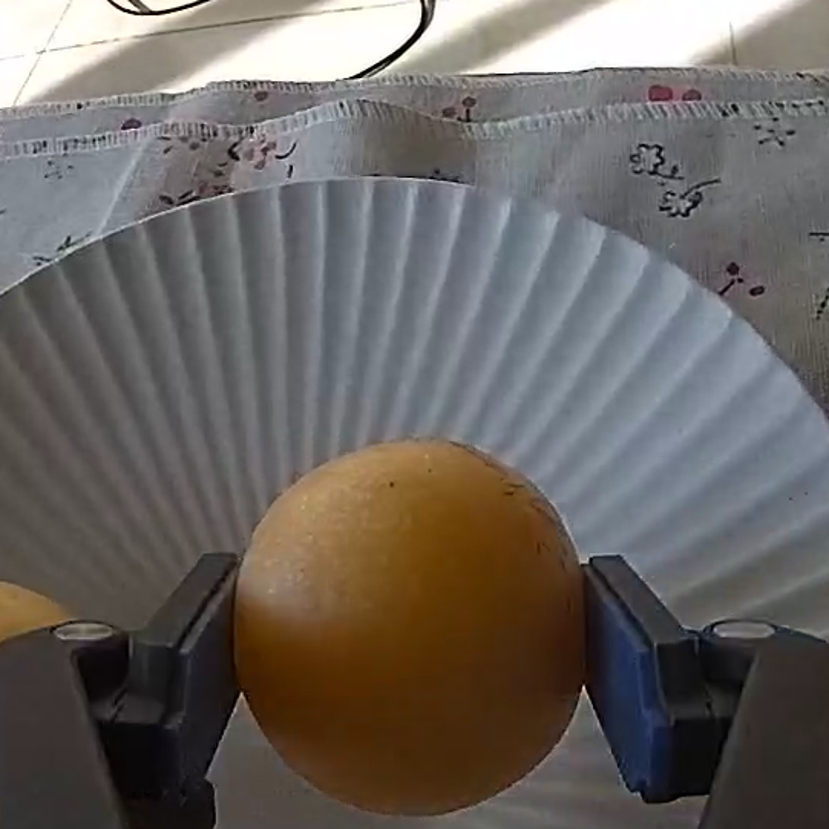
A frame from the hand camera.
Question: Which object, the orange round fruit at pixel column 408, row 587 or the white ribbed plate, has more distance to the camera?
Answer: The white ribbed plate.

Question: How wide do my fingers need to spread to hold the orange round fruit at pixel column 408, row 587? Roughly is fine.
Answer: 3 cm.

